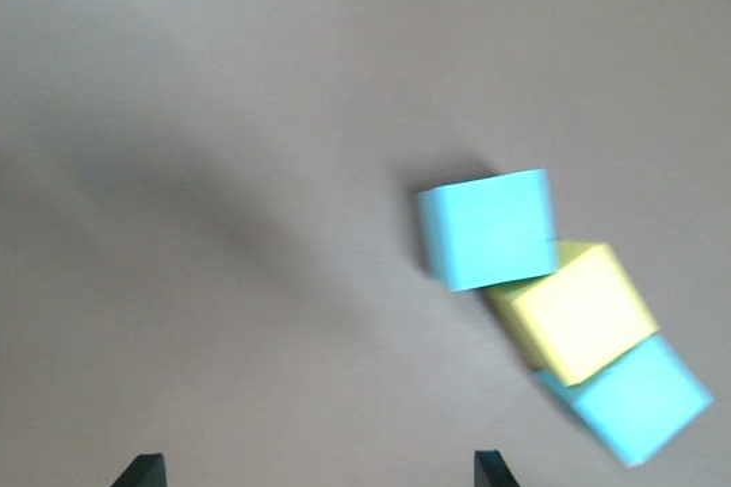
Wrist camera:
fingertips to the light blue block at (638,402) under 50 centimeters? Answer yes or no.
yes
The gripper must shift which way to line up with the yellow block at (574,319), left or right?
right
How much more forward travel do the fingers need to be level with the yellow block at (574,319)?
143 millimeters
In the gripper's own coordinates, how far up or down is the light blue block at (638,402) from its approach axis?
down 39 millimeters
